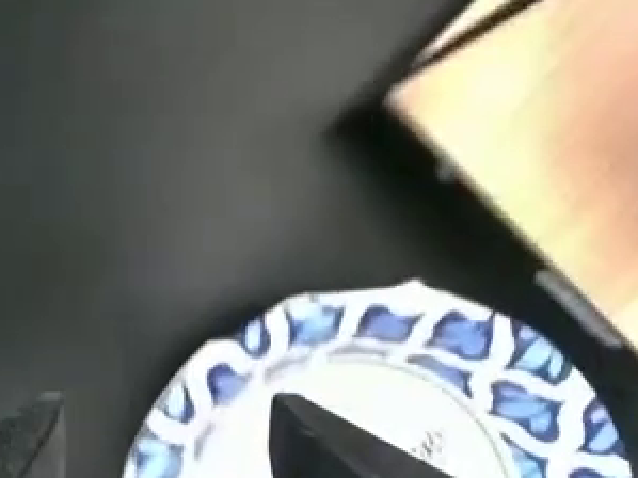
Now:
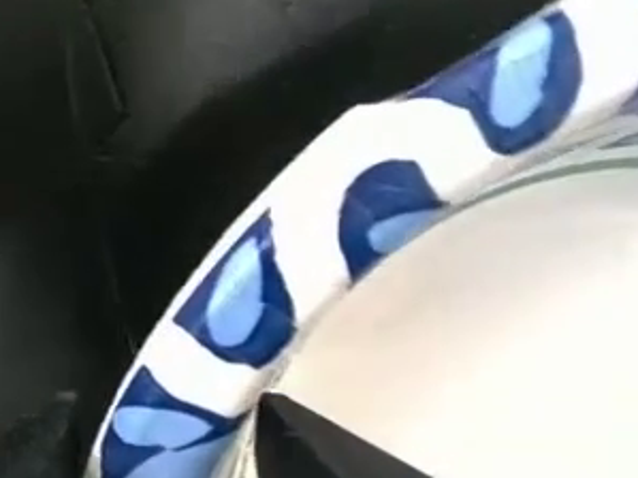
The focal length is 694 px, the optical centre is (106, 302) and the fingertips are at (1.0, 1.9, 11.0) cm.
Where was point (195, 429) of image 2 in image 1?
[162, 448]
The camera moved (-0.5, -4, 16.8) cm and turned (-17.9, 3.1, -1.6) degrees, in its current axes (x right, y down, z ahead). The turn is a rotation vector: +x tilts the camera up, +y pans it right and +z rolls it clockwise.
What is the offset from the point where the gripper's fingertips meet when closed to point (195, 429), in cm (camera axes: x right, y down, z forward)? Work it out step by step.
In image 1: (162, 448)
Lens distortion: small
With the camera's turn undone = (162, 448) rotated by (17.9, -3.1, 1.6) degrees = (122, 230)
Disparity in y = 230 - 429 = -199 px
Pixels from centre = 230 - 302 = -72 px
Depth = (focal length * move down - pixels from centre * move ahead) / disparity = (694 * (-4) - (-72) * 16.8) / (-199) = (-2776 - (-1209.6)) / (-199) = -1566.4 / (-199) = 7.9 cm
Right of the camera = (x - centre x) * depth / focal length = (195 - 106) * 7.9 / 694 = 1.0 cm
Down from the camera = (y - centre y) * depth / focal length = (429 - 302) * 7.9 / 694 = 1.4 cm
From the fingertips = (right, down, depth) - fingertips = (1.0, 1.4, 7.9) - (1.0, 1.9, 11.0) = (0.0, -0.5, -3.1) cm
Would closing now pinch that exact spot? maybe
